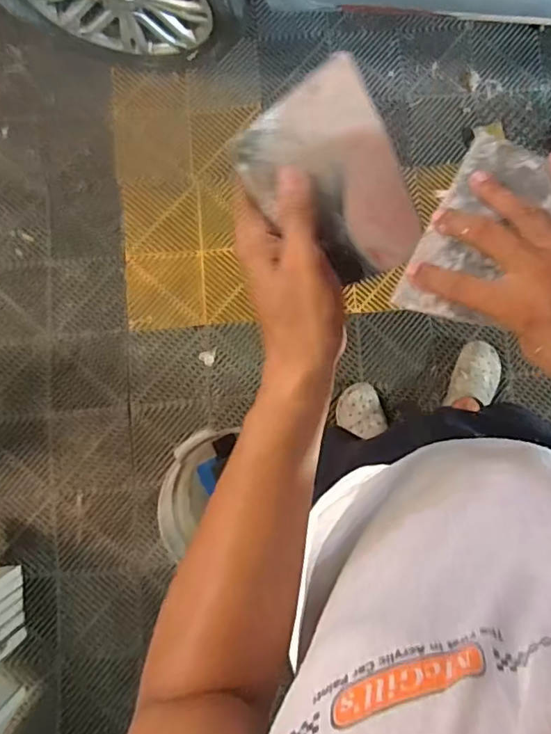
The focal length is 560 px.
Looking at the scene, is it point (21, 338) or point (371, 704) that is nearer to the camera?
point (371, 704)

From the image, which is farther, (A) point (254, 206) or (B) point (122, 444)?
(B) point (122, 444)

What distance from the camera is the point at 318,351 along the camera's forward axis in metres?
0.35

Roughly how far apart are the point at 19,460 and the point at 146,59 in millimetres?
1082

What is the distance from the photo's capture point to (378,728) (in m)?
0.24

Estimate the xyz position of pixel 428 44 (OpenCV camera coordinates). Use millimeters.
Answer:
(432, -918, 1438)

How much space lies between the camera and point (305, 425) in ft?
1.22

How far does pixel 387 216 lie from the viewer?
0.37 metres

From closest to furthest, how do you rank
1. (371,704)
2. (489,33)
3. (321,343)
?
(371,704)
(321,343)
(489,33)

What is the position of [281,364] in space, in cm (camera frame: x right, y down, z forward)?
(0.6, -0.3, 36.0)

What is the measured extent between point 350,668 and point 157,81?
5.227 ft

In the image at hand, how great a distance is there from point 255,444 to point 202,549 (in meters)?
0.07

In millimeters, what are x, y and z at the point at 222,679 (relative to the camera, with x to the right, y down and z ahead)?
(-29, 190, 380)

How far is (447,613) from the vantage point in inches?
11.42

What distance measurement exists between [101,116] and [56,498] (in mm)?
1004

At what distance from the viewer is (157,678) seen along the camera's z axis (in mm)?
380

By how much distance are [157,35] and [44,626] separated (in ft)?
4.87

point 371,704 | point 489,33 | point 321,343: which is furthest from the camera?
point 489,33

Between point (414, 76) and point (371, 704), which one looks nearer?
point (371, 704)

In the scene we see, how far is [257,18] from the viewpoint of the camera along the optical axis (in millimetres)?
1431

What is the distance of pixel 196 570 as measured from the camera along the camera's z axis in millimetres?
383

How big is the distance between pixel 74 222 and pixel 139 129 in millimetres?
315

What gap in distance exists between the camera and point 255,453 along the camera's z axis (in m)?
0.38
